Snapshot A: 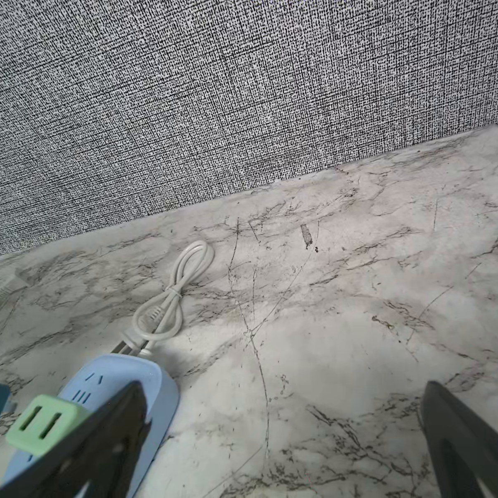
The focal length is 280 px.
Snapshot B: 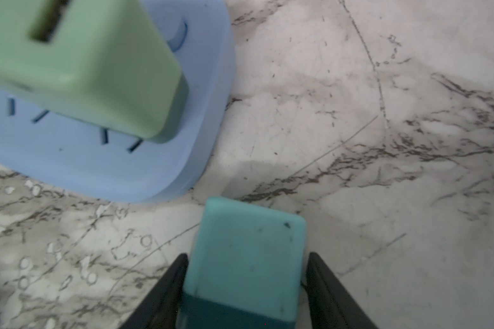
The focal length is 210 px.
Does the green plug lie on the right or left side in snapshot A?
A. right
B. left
B
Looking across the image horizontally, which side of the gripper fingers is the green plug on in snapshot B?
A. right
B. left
B
